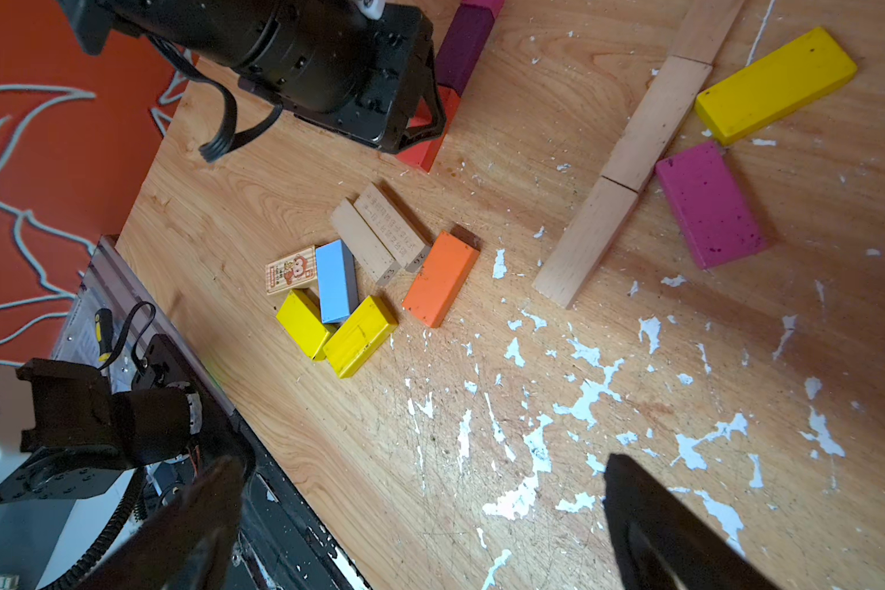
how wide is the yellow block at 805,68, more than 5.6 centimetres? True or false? False.
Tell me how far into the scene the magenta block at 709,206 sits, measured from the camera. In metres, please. 0.207 metres.
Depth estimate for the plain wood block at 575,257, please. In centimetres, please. 23.4 centimetres.
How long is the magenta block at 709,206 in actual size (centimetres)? 6.0 centimetres.
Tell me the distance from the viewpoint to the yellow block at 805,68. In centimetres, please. 19.8 centimetres.
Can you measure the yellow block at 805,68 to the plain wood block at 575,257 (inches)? 5.6 inches.
